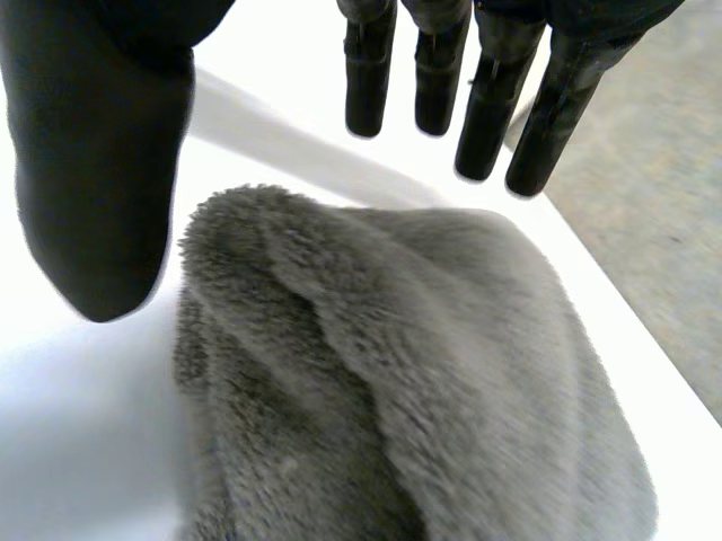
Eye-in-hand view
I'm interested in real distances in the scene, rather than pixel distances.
Between the spot at pixel 695,286 and the spot at pixel 650,281, the distance is 5.4 cm.
The spot at pixel 650,281 has a depth from the camera of 61.9 cm.
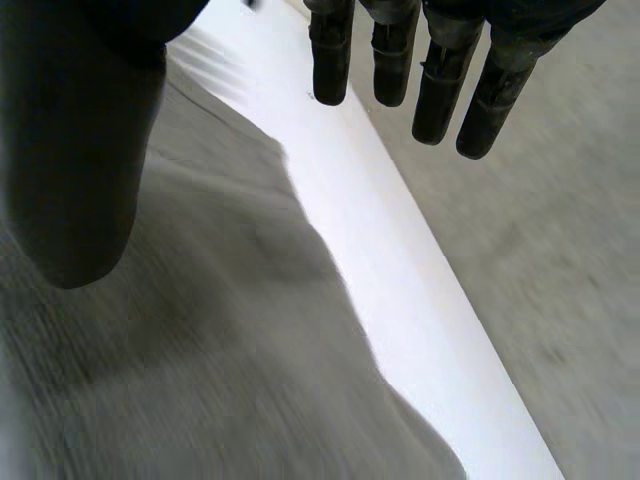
Between the spot at pixel 526,441 and the spot at pixel 567,287, the distance is 22.0 cm.
The spot at pixel 279,124 has a depth from the camera of 43.5 cm.
